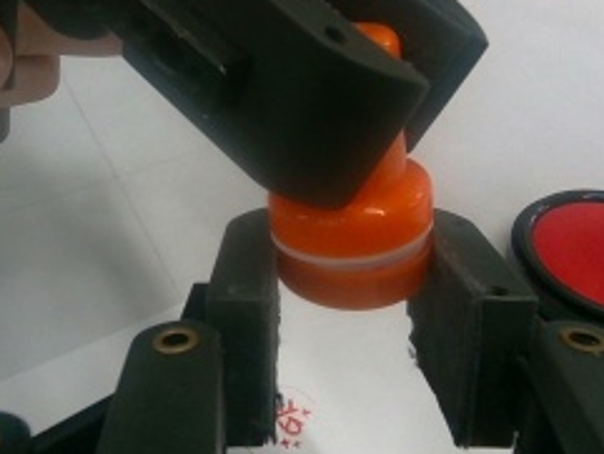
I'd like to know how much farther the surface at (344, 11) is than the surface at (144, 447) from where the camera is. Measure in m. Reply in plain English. Just about 0.034 meters.
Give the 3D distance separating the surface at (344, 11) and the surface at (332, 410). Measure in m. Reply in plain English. roughly 0.115 meters
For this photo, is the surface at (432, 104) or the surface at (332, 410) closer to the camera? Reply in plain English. Going with the surface at (432, 104).
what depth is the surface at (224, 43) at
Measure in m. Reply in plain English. 0.066 meters, roughly.
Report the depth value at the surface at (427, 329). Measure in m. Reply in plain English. I'd say 0.086 meters.
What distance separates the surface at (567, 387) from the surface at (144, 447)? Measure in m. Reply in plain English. It's about 0.046 meters.
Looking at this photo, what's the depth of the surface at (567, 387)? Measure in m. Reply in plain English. I'd say 0.061 meters.
